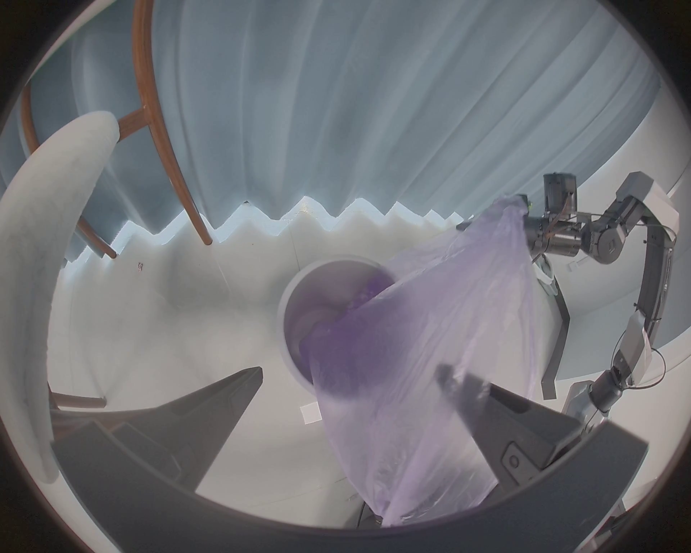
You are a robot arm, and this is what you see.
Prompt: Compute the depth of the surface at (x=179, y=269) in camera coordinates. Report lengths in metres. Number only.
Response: 0.414

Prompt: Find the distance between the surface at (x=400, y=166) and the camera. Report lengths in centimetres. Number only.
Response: 58.0

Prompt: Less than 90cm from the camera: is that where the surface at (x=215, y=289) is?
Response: yes

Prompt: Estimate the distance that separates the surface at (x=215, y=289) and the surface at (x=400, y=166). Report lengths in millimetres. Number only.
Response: 699

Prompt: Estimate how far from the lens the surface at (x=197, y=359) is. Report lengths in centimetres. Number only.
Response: 35.2

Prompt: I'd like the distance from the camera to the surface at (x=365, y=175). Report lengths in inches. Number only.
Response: 21.0

